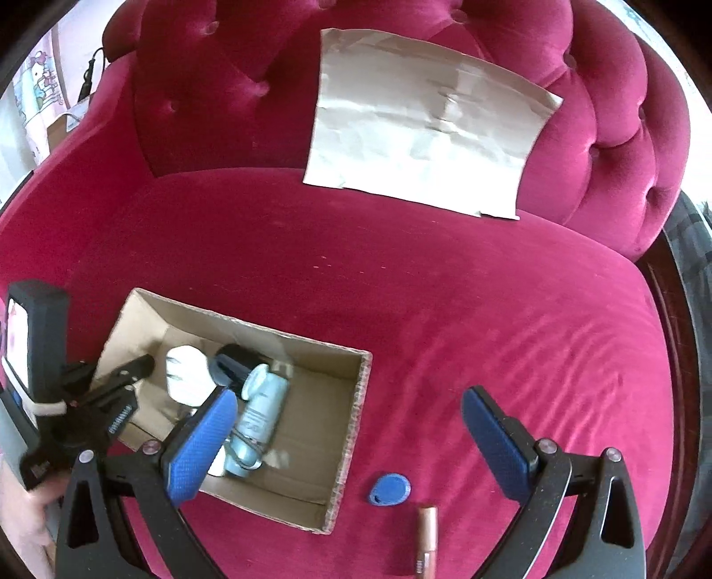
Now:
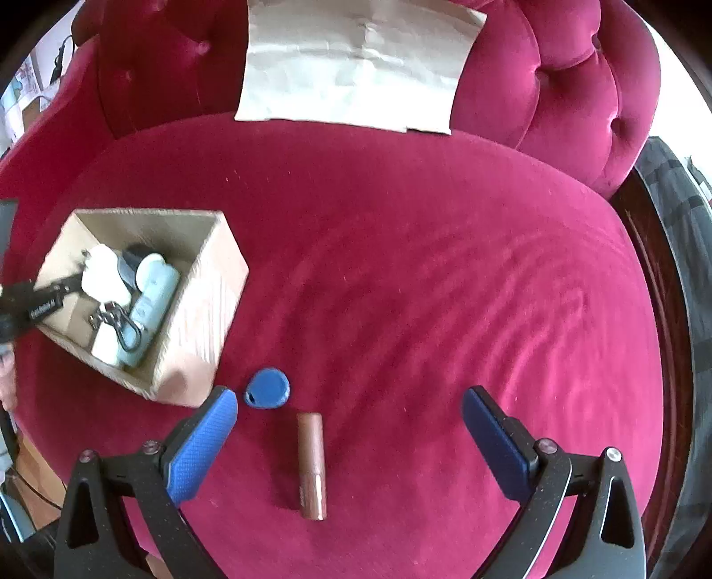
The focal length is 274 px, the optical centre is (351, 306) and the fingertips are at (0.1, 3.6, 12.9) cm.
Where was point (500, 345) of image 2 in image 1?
[559, 431]
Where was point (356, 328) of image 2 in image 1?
[460, 431]
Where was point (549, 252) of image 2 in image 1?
[597, 342]
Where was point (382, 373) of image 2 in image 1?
[478, 466]
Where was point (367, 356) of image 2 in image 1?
[468, 454]
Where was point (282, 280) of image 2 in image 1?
[394, 393]
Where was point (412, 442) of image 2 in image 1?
[499, 513]
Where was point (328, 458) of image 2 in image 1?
[438, 538]
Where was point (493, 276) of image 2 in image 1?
[557, 374]
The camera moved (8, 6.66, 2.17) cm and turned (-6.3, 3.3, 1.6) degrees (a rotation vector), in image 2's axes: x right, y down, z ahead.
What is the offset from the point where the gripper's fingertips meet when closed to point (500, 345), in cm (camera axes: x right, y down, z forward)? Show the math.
In image 1: (559, 431)
Lens distortion: too large to triangulate
Depth ≈ 18.9 cm
Right of the camera ≈ 11.6 cm
Down from the camera ≈ 3.1 cm
From the fingertips = (right, down, depth) - fingertips = (11.6, 3.1, 18.9) - (0.1, 3.6, 12.9) = (11.5, -0.5, 6.0) cm
Would the fingertips close on that exact spot? no
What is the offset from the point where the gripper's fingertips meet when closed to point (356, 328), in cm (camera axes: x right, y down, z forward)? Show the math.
In image 1: (460, 431)
Lens distortion: too large to triangulate
Depth ≈ 19.4 cm
Right of the camera = (x - centre x) * depth / focal length = (356 - 351) * 19.4 / 274 = 0.4 cm
Down from the camera = (y - centre y) * depth / focal length = (328 - 306) * 19.4 / 274 = 1.6 cm
From the fingertips = (right, down, depth) - fingertips = (0.4, 1.6, 19.4) - (0.1, 3.6, 12.9) = (0.3, -2.0, 6.5) cm
Would the fingertips close on that exact spot? no
